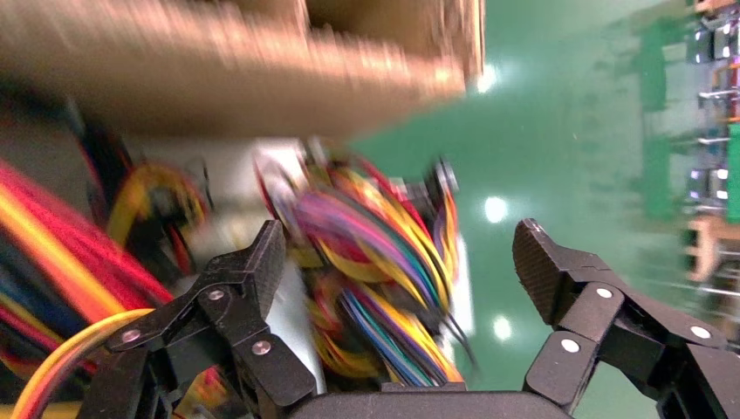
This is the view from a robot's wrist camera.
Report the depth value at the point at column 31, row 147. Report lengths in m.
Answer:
Approximately 0.198 m.
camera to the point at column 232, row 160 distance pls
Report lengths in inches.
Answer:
Approximately 10.4 in.
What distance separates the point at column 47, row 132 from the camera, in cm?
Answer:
Approximately 20.0 cm.
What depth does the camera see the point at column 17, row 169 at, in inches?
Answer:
Approximately 7.7 in.
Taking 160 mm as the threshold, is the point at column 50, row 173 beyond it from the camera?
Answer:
Yes.
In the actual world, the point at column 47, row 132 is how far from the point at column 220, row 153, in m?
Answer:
Approximately 0.091 m.
